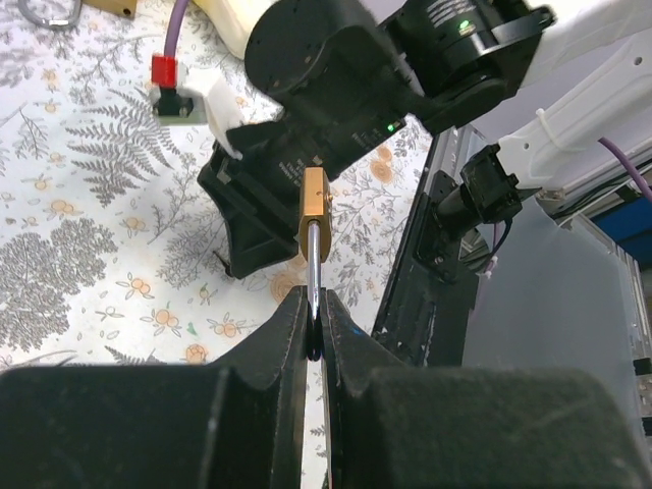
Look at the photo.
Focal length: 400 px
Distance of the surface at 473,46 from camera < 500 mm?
yep

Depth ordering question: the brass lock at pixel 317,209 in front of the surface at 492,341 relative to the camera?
yep

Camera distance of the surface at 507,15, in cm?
22.9

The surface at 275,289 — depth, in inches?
16.2

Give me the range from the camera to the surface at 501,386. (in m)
0.033

